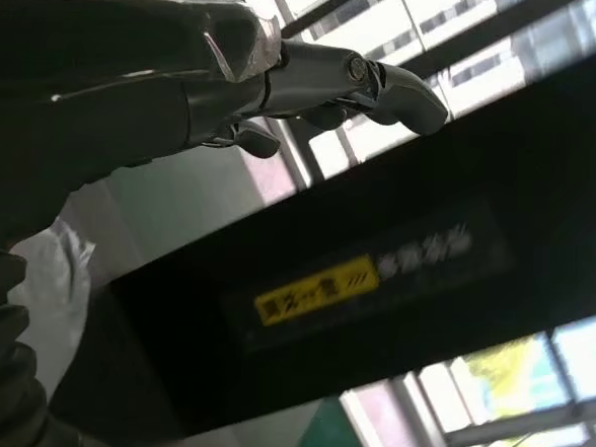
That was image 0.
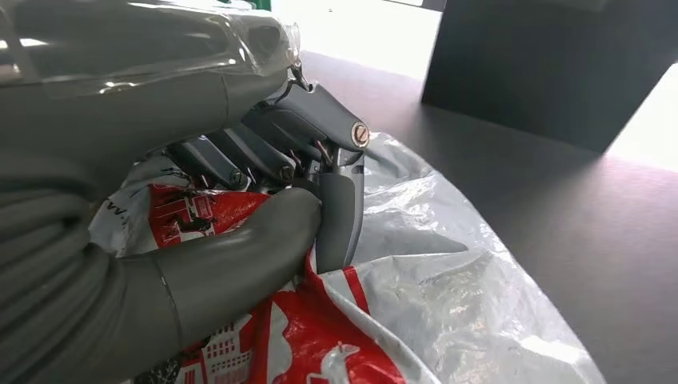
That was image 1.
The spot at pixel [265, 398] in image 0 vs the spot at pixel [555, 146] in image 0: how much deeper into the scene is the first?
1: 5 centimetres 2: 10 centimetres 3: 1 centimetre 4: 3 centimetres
2: 10 centimetres
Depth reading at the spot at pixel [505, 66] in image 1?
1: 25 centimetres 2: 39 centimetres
1: 25 centimetres
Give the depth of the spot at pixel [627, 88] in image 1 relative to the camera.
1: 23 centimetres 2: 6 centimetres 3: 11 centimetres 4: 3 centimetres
1: 23 centimetres
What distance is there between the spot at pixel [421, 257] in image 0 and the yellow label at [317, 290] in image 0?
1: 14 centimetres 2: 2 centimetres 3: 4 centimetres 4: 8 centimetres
4: 8 centimetres
